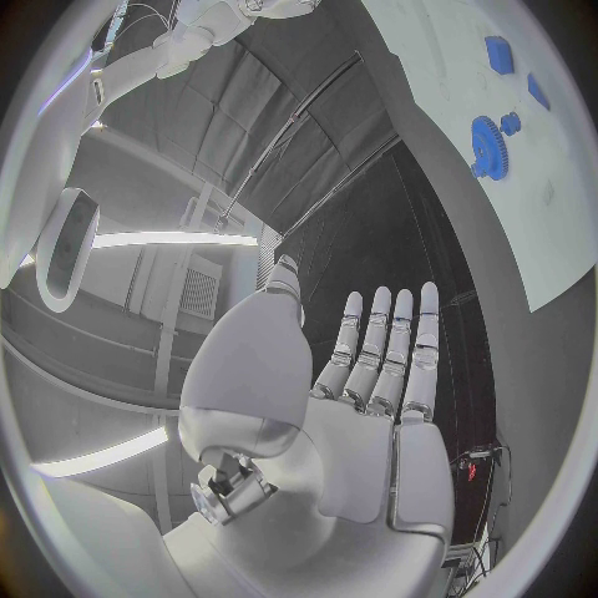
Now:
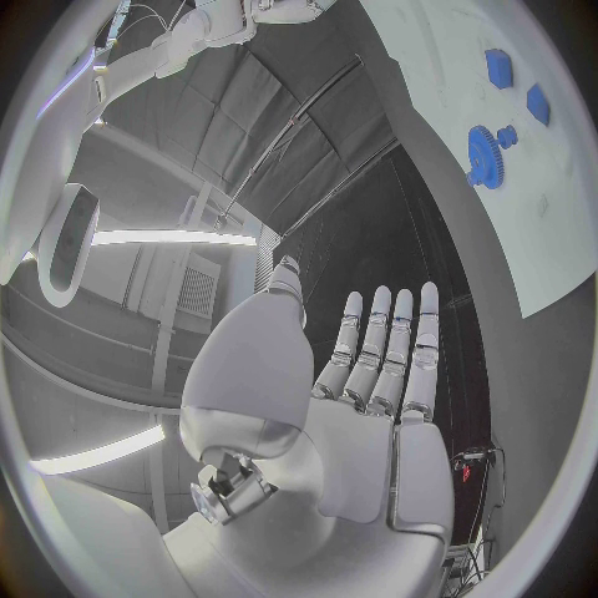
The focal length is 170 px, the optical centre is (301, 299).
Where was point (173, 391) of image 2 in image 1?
[176, 393]
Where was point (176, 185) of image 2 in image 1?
[176, 186]
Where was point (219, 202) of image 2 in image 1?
[220, 203]
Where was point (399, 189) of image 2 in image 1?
[400, 186]
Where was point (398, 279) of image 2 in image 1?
[398, 279]
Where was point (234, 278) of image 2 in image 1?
[236, 278]
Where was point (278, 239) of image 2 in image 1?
[279, 239]
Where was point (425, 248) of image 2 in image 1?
[428, 245]
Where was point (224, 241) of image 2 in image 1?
[225, 241]
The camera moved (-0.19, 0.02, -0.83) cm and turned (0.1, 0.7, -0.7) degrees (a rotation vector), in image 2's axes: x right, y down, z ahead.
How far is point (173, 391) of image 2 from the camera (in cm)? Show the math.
Match in image 1: (176, 393)
Lens distortion: too large to triangulate
Depth ≈ 143.5 cm
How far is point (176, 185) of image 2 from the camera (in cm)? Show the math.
Match in image 1: (176, 186)
Lens distortion: too large to triangulate
Depth ≈ 189.2 cm
